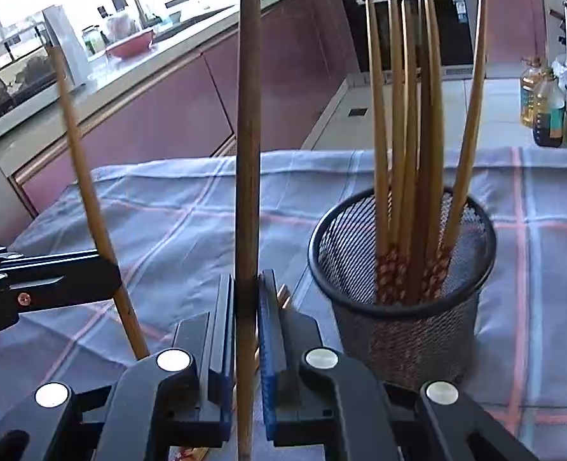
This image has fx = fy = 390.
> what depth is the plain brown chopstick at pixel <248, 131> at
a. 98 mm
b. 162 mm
a
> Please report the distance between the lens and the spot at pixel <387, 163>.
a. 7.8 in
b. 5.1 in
a
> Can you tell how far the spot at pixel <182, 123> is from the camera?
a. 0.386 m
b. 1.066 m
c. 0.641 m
b
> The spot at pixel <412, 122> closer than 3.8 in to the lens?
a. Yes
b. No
b
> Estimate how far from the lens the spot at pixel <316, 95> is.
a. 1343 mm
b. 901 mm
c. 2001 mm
c
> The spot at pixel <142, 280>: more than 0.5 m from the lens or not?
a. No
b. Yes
a
